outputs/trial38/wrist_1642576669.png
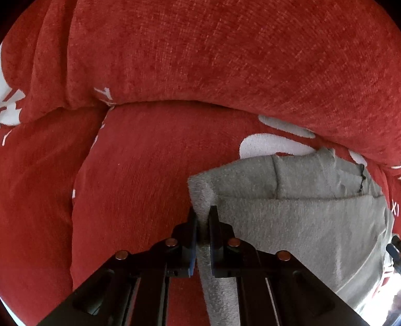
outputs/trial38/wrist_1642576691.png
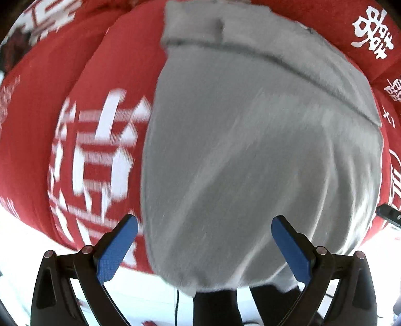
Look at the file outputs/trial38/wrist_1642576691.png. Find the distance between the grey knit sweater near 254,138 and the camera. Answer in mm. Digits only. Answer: 145
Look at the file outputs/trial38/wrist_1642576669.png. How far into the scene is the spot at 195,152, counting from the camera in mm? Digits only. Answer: 187
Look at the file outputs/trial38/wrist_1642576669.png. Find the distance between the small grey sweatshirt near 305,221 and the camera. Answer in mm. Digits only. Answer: 163
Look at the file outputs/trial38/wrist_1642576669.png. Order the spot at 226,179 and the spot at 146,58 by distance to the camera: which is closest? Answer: spot at 146,58
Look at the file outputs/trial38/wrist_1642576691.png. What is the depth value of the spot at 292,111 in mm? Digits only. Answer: 148
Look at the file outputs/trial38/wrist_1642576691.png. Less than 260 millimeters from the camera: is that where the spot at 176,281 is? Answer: Yes.
